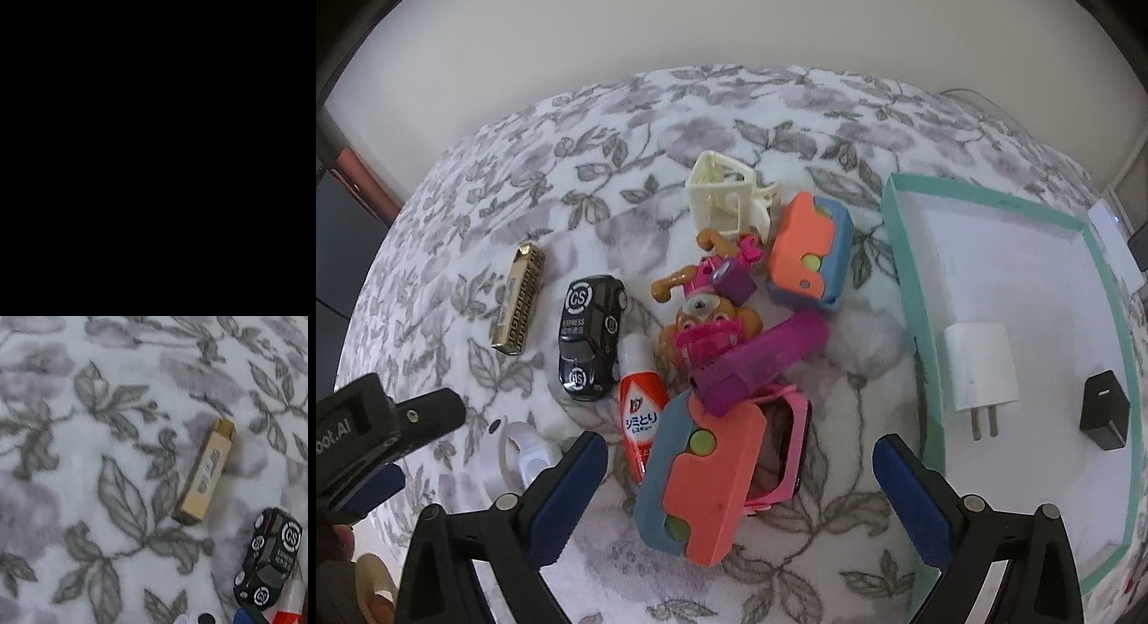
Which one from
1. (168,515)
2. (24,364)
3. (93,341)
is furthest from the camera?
(93,341)

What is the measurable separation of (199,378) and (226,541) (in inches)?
5.38

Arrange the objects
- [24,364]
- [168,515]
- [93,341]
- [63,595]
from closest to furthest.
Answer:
[63,595]
[168,515]
[24,364]
[93,341]

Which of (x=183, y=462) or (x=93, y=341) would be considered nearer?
(x=183, y=462)

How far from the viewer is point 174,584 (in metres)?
0.17

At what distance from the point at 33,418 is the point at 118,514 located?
0.09 meters

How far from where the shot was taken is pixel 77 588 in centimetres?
15.1

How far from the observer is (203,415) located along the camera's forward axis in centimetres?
22.0

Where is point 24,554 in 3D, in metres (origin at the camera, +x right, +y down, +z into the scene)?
(-0.078, 0.049, 0.151)

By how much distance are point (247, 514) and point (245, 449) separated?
0.168 ft

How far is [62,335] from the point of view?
0.23 meters

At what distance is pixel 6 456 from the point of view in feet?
0.56

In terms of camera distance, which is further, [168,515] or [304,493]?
[304,493]

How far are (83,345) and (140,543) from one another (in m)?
0.17

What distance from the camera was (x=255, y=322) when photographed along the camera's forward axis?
1.001ft

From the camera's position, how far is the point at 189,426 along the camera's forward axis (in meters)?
0.21

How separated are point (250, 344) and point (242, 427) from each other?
12.5 centimetres

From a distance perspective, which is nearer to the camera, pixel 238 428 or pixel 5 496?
pixel 5 496

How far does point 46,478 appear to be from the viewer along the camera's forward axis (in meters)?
0.17

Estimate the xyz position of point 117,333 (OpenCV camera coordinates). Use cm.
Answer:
(-2.9, -12.9, 23.9)

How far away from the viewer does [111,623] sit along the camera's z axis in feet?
0.48

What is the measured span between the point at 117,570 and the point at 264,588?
3.83 inches

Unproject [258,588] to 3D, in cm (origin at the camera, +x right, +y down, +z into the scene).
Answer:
(7.0, 7.2, 16.2)
